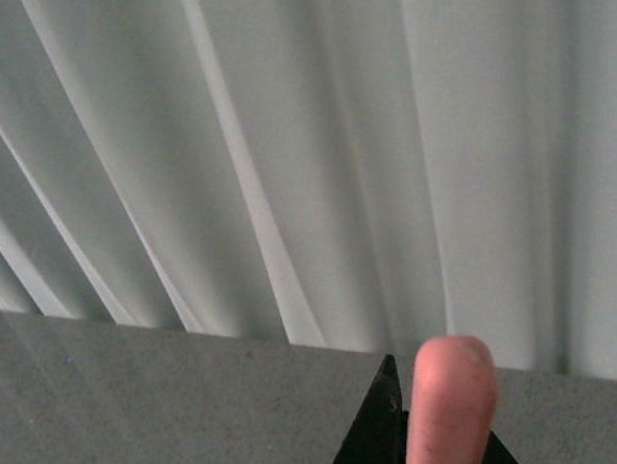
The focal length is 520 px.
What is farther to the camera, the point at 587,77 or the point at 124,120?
the point at 124,120

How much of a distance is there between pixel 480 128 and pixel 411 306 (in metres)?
0.252

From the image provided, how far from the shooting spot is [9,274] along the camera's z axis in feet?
2.576

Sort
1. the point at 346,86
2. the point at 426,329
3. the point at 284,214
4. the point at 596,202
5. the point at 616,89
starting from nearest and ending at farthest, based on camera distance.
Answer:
the point at 616,89
the point at 596,202
the point at 346,86
the point at 284,214
the point at 426,329

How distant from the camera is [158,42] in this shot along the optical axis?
0.450 metres

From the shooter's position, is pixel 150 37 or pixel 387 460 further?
pixel 150 37

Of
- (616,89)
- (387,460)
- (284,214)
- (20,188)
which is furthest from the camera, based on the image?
(20,188)

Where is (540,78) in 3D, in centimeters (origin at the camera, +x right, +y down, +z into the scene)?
(17.0, -11.2, 37.0)

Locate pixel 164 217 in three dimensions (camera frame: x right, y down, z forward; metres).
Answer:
(-0.149, -0.015, 0.555)

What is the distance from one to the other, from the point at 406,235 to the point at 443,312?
3.30 inches

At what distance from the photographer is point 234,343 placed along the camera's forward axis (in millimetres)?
642

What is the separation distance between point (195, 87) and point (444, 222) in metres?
0.246

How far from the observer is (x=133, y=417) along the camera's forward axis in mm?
574

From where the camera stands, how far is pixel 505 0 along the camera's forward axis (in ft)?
1.071

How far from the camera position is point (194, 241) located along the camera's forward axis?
57.7 centimetres

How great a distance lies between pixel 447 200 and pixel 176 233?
0.301 meters

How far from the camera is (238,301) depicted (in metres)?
0.637

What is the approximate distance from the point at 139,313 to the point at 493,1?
0.568 meters

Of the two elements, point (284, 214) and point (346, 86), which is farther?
point (284, 214)

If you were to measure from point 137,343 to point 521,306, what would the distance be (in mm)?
493

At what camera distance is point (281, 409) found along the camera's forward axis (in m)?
0.522

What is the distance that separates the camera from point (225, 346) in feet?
2.114

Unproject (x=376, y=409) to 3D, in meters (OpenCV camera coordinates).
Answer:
(0.011, 0.028, 0.079)
